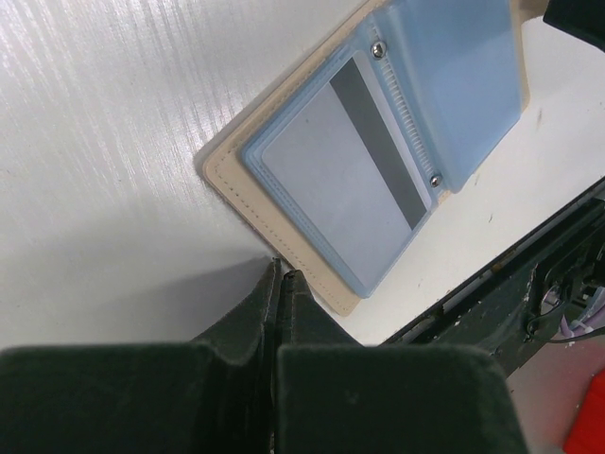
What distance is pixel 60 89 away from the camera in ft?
0.307

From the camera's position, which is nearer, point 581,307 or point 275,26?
point 275,26

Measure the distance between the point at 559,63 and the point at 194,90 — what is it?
21.7 cm

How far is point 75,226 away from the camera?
0.347ft

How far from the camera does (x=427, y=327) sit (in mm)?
248

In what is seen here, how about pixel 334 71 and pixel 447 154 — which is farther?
pixel 447 154

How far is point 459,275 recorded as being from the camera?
235 millimetres

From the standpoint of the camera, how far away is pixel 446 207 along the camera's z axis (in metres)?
0.202

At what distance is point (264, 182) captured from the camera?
12.9 centimetres

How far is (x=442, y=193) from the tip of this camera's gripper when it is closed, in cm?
9.5

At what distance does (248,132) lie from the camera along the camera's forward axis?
124 millimetres

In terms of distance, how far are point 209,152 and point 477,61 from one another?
0.131 m

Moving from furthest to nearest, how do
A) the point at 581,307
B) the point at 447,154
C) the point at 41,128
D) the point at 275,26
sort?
the point at 581,307
the point at 447,154
the point at 275,26
the point at 41,128

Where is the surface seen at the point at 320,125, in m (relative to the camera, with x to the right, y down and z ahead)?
(0.006, -0.039, 0.134)

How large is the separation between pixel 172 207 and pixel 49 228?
0.112 feet

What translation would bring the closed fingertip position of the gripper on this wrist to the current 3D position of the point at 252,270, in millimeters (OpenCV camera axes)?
(-14, -3, -4)

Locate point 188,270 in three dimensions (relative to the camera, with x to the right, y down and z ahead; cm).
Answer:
(-4.1, 1.3, 13.0)

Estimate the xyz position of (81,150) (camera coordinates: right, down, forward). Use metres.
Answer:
(-0.061, -0.022, 0.101)

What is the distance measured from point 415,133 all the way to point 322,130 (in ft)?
0.161

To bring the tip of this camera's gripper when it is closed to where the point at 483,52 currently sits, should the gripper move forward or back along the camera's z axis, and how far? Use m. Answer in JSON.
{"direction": "forward", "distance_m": 0.019}

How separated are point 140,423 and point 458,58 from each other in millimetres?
178

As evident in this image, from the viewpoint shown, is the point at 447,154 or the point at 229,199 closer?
the point at 229,199

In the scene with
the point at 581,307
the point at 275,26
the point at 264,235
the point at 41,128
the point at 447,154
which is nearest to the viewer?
the point at 41,128

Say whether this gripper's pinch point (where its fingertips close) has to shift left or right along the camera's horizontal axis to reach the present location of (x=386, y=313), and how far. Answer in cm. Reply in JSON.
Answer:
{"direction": "right", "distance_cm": 5.1}

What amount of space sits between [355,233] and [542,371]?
362mm

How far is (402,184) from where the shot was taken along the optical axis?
166 millimetres

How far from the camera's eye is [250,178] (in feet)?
0.421
